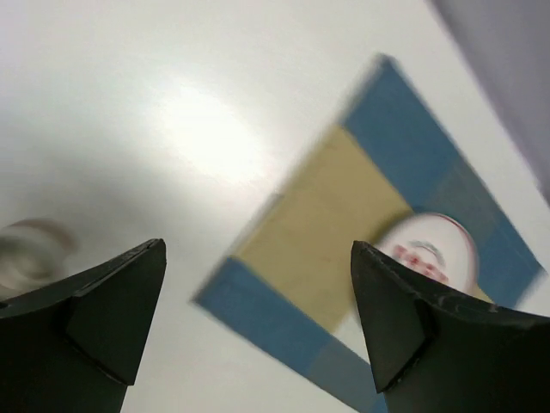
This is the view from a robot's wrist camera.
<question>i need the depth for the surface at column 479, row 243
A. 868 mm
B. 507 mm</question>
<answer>B.</answer>
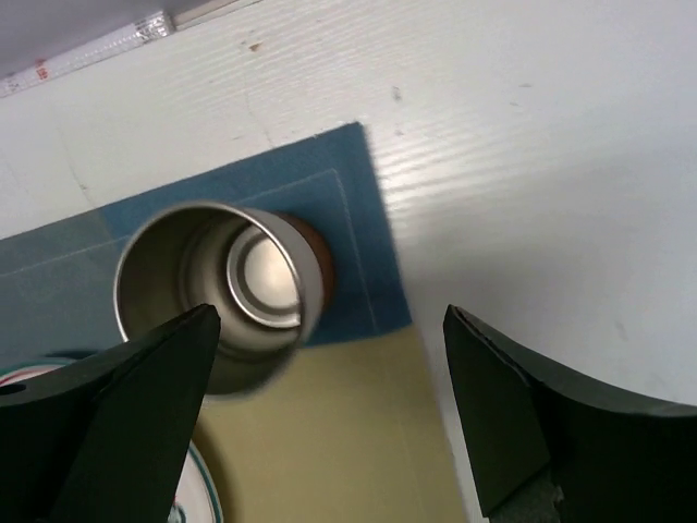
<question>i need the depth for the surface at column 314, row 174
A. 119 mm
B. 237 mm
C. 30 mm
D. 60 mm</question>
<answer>B.</answer>
